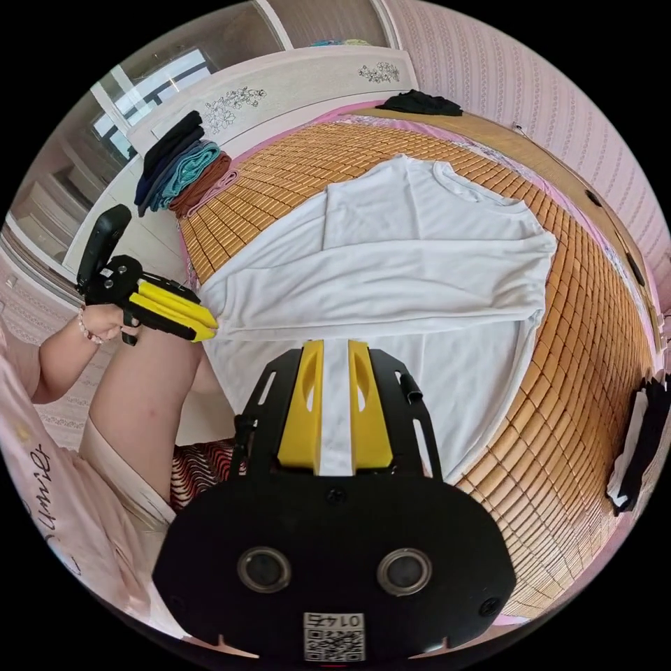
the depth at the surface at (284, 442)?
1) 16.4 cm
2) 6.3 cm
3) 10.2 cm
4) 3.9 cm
2
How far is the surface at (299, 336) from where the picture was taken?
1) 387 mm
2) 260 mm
2
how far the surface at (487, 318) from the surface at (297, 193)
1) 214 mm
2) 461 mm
2
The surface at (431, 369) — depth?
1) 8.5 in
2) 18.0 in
1
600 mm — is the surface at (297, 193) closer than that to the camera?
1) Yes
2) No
1
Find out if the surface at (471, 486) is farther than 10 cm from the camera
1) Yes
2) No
1
